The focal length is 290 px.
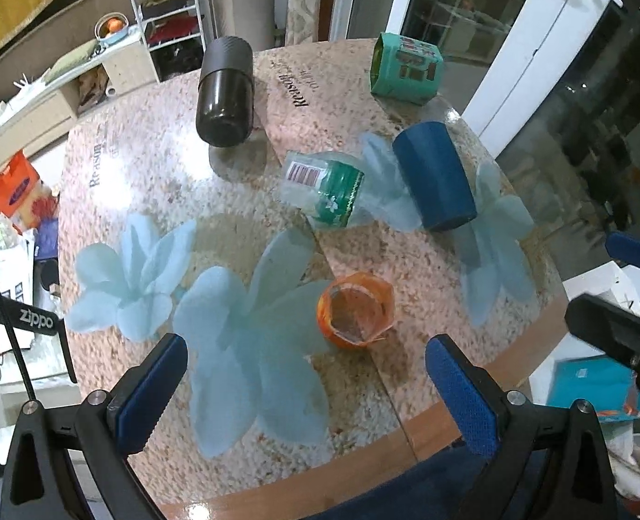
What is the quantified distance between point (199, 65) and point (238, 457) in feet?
5.918

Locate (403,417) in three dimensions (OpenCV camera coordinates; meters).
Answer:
(0.085, 0.159, 0.247)

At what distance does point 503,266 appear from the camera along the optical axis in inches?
12.34

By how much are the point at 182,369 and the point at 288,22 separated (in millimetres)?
1635

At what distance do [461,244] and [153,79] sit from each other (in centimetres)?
174.7

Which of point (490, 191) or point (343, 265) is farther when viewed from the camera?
point (490, 191)

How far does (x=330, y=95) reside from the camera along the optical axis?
37.6 centimetres

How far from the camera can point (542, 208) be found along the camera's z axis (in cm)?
119.7

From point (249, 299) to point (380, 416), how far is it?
0.174 m

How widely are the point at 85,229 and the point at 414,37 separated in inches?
85.80

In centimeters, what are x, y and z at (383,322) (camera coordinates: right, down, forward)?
(6.3, 6.1, 27.1)

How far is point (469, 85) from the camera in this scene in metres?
1.634

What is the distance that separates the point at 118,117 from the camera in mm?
335

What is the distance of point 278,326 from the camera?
0.873 feet

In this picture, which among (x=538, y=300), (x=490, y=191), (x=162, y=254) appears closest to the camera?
(x=162, y=254)

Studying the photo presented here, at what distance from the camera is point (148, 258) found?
272 millimetres

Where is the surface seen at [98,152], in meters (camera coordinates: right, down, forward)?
(-0.333, -0.162, 0.311)

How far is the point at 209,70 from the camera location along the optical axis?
28.4cm

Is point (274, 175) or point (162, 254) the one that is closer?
point (162, 254)

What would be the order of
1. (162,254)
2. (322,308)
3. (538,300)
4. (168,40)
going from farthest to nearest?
1. (168,40)
2. (538,300)
3. (162,254)
4. (322,308)

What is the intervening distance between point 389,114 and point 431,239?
0.668ft

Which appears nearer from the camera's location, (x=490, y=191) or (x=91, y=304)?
(x=91, y=304)

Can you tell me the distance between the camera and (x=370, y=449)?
0.234 meters
